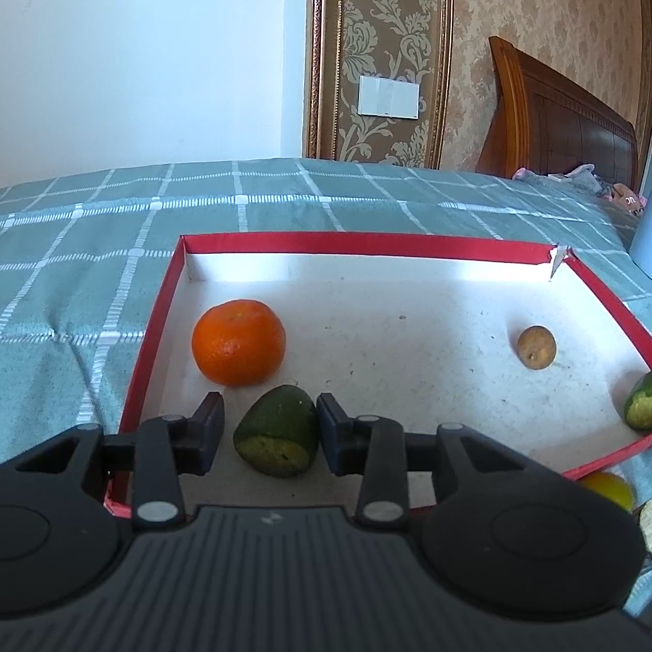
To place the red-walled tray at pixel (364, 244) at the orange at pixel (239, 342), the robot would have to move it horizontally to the left in the image.
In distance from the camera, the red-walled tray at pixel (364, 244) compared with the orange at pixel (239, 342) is farther.
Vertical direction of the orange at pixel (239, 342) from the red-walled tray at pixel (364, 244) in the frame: down
